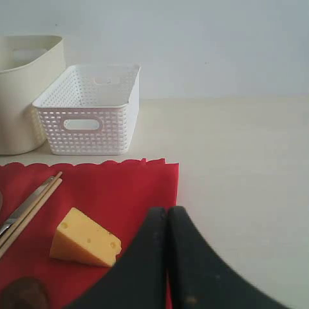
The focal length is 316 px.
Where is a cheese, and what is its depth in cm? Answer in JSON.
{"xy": [85, 237], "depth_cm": 32.7}
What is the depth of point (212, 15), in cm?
61.9
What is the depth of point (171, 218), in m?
0.105
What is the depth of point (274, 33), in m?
0.635
